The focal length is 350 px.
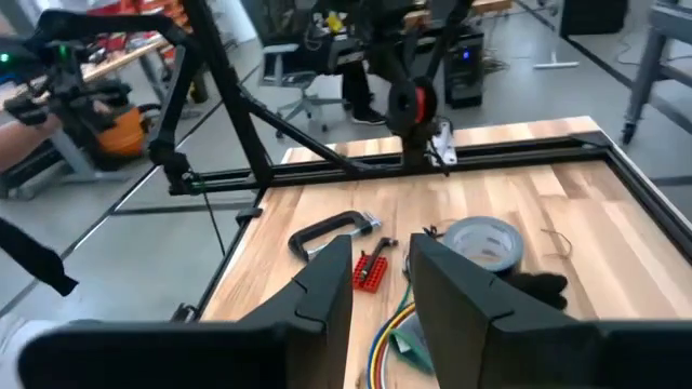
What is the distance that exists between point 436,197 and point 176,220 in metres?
1.994

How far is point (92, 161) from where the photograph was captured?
300.0 cm

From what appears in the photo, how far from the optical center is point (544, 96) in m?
2.574

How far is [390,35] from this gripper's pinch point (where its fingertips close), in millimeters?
470

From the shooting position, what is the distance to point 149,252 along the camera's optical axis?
79.66 inches

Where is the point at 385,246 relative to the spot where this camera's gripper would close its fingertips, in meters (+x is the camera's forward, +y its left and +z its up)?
(0.510, -0.061, -0.079)

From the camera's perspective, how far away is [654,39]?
1625 millimetres

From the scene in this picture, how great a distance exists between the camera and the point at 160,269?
1.881m

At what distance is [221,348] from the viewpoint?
1.34 inches

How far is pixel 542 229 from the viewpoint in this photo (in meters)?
0.579

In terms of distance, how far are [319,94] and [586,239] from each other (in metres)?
2.883

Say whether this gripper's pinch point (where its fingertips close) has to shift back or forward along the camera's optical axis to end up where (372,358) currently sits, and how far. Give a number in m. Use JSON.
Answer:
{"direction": "forward", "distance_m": 0.347}

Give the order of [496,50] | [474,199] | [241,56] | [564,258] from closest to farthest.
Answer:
1. [564,258]
2. [474,199]
3. [496,50]
4. [241,56]

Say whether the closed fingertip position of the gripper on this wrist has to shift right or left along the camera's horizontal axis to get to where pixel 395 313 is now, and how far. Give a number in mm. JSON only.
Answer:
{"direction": "right", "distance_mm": 62}

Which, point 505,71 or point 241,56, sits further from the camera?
point 241,56

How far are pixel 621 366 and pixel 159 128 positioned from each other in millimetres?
934

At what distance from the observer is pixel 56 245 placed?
89.36 inches

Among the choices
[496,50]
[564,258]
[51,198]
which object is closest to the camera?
[564,258]

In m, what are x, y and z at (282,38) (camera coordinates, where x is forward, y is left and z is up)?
(2.523, 0.451, 1.108)

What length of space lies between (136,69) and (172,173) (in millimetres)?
3349

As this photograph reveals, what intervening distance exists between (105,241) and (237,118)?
2.002 metres

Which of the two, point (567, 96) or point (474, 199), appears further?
point (567, 96)

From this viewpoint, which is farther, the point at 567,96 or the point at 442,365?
the point at 567,96

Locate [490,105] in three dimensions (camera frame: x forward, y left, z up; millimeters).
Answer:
(2636, -1098, 651)

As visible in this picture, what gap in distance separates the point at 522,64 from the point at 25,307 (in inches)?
156.04

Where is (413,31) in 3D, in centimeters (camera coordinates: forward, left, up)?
(53.0, -10.4, 24.3)

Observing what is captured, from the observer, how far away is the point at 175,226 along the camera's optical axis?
2.183 m
